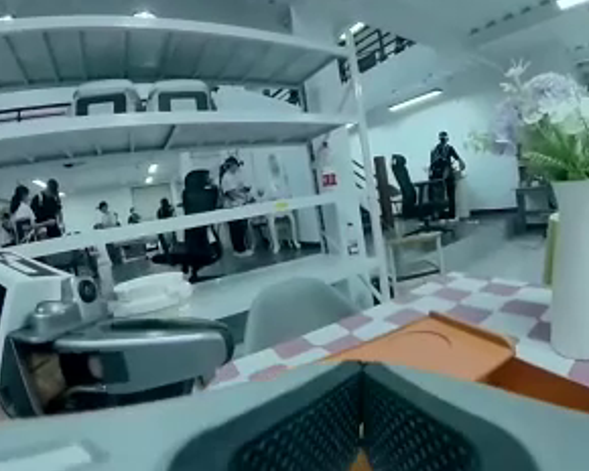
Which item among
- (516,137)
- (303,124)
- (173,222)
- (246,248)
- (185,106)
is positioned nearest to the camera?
(516,137)

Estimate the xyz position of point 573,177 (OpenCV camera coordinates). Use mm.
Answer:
(321, -65, 260)

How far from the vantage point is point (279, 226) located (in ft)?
17.11

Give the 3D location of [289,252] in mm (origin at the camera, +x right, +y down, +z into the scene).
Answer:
(-81, 260, 4677)

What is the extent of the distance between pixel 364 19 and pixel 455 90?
272.6 centimetres

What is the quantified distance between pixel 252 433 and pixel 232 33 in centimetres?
162.4

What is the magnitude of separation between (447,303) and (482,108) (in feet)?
15.60

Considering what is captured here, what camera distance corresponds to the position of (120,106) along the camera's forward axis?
1.28 m

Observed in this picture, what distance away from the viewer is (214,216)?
1.34m

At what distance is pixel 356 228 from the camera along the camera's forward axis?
6.384 ft

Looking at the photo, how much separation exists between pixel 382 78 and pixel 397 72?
304mm

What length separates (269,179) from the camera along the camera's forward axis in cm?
529.4

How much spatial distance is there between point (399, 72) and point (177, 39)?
4153mm

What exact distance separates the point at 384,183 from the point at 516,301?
4533 millimetres

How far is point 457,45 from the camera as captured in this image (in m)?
3.05

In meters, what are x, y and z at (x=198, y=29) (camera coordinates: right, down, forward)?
(-0.477, -0.914, 1.240)

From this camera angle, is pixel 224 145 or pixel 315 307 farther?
pixel 224 145

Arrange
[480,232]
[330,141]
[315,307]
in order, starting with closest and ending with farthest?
1. [315,307]
2. [330,141]
3. [480,232]

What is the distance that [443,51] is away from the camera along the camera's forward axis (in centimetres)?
302.5

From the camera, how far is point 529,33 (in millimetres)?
2772

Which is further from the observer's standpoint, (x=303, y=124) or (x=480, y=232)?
(x=480, y=232)

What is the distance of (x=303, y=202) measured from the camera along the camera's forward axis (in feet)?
5.03

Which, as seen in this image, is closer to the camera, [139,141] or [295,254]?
[139,141]
